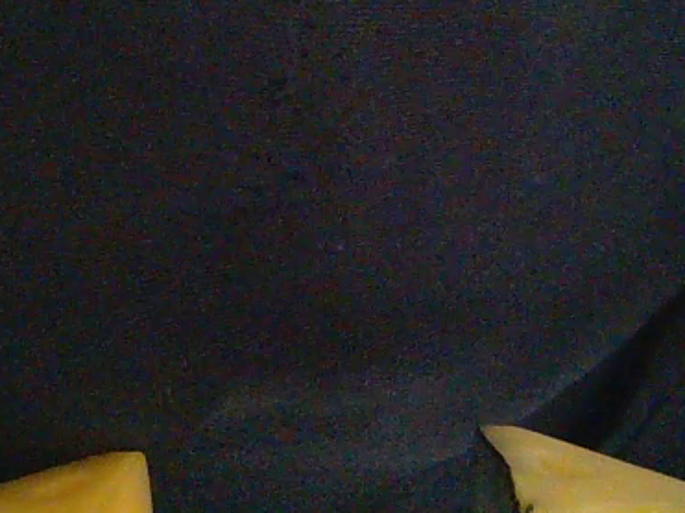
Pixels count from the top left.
How far away does pixel [307, 395] sit from the point where this was shot? A rough figure will do. Tell me briefly.
The depth is 11 cm.
Estimate the true distance between pixel [333, 150] and pixel [36, 307]. A rough figure will do. Tell me briefly.
I'd say 4 cm.
What's the range from the camera to pixel [36, 307]? A rough figure will do. Tell me briefly.
Depth: 8 cm.
How far from the camera would you say pixel [87, 272] is? A rough figure will do. Tell me briefly.
It's about 8 cm away.
Let me know the depth of pixel [161, 155]. A rough figure will do. Tell me briefly.
8 cm, roughly.
